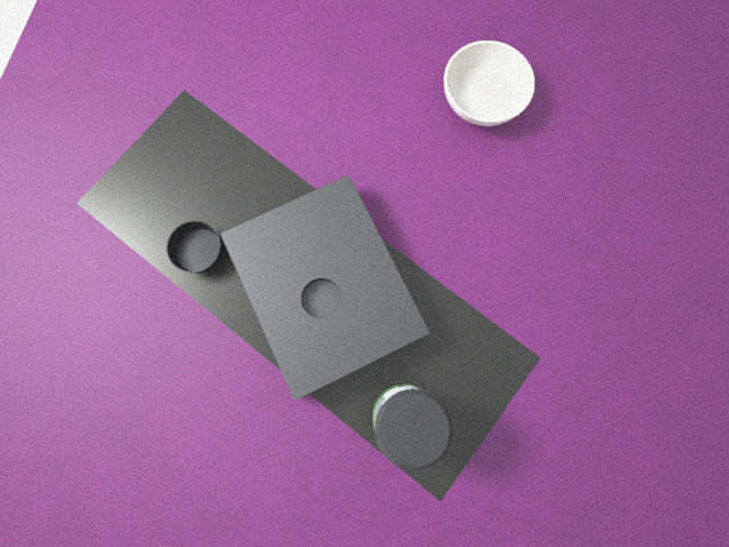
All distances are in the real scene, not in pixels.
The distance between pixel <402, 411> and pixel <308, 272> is 7.5in.
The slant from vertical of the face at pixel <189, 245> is 90°.
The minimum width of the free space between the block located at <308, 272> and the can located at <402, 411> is 1.4in.
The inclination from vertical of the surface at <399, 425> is 90°.
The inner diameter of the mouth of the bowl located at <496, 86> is 4.3in.
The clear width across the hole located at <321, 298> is 1.8in.
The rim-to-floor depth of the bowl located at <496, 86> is 1.2in.
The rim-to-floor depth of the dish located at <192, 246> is 0.8in.
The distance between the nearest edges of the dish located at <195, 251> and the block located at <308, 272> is 0.2in.
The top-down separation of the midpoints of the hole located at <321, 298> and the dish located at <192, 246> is 6.7in.
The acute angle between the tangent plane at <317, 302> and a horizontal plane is 0°.
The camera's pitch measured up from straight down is 11°.
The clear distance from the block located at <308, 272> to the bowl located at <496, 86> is 6.4in.
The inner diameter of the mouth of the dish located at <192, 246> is 2.4in.
